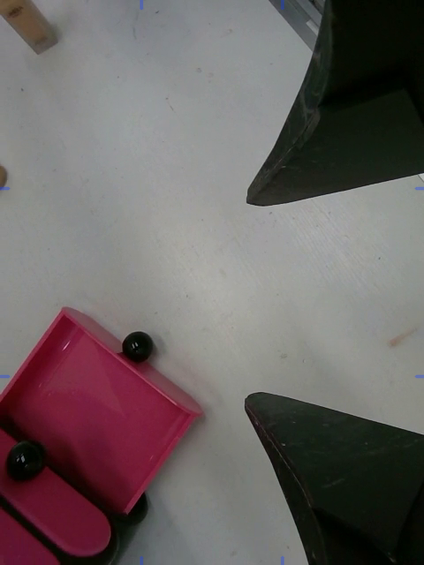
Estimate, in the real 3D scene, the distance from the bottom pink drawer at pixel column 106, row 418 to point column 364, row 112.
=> It comes to 36.0 cm.
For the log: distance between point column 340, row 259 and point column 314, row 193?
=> The distance is about 21.9 cm.
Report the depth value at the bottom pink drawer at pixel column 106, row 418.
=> Roughly 35.5 cm.
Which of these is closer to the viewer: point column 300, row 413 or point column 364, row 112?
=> The closer one is point column 364, row 112.
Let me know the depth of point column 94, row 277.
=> Somewhere near 38.9 cm.
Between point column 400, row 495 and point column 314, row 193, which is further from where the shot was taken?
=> Point column 314, row 193 is farther.
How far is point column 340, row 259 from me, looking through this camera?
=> Around 33.6 cm.
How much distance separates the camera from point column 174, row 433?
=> Close to 34.1 cm.
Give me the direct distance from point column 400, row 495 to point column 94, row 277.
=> Estimated: 36.3 cm.
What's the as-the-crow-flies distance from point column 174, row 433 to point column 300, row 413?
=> I get 24.3 cm.
